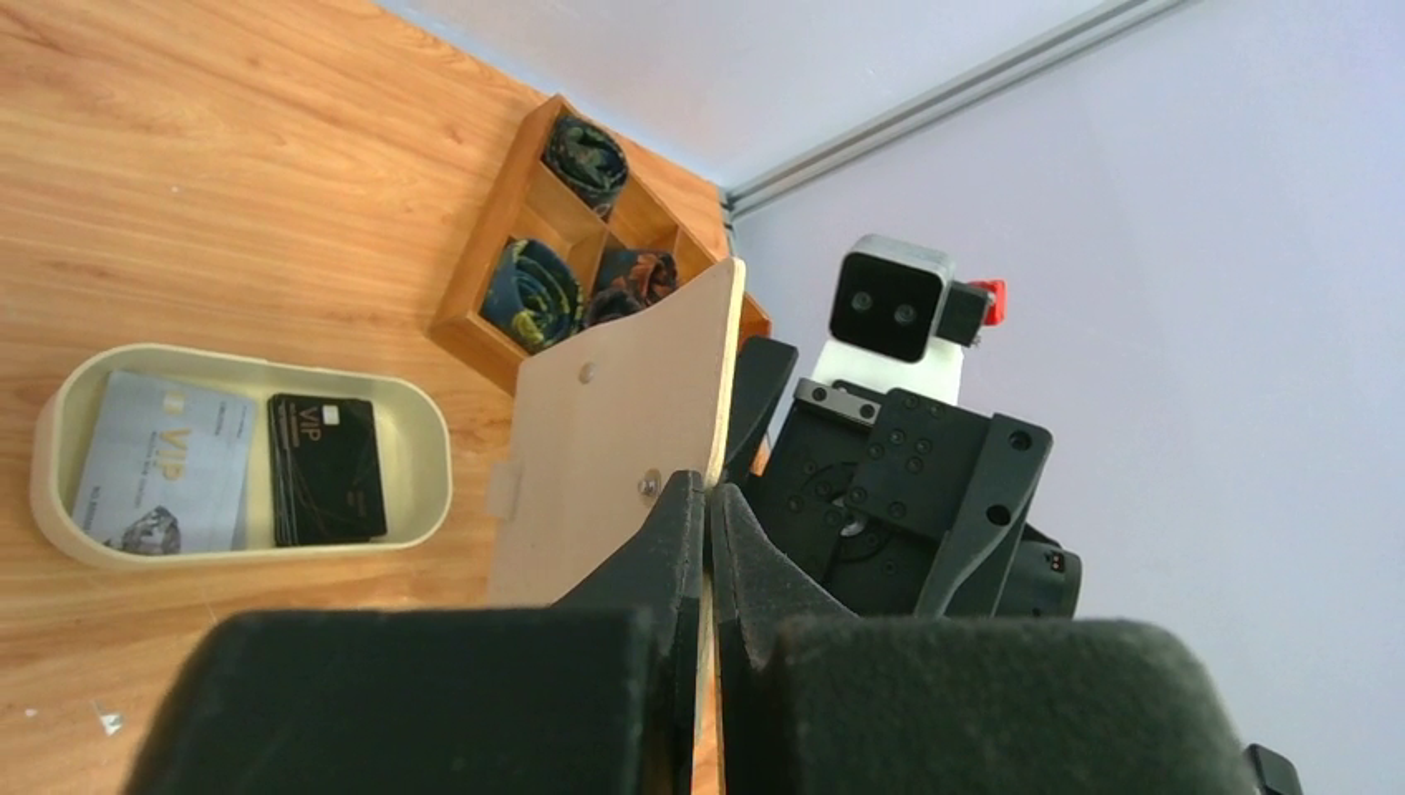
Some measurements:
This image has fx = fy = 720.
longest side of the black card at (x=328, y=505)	0.086 metres
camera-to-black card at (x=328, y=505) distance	0.410 metres
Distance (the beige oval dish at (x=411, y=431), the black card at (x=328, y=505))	0.069 metres
